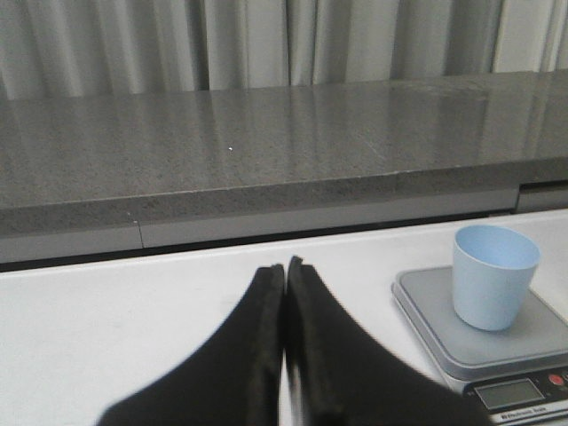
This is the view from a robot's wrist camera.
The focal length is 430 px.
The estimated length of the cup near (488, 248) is 10.2 cm.
